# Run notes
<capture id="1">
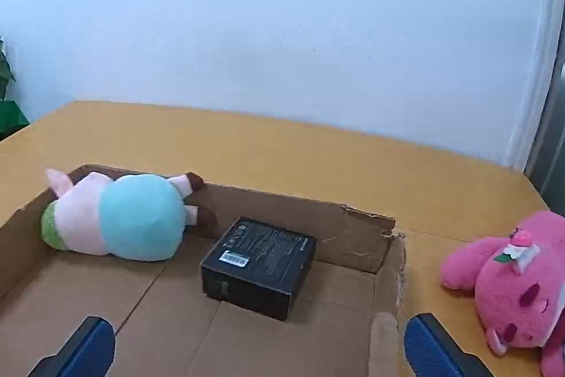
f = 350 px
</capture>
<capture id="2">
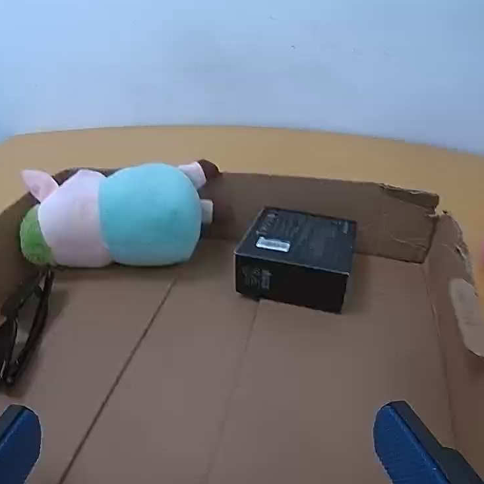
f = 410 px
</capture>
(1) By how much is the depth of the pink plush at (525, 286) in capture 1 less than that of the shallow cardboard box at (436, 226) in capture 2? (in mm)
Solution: 87 millimeters
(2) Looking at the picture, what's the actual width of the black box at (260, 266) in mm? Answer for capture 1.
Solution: 101 millimeters
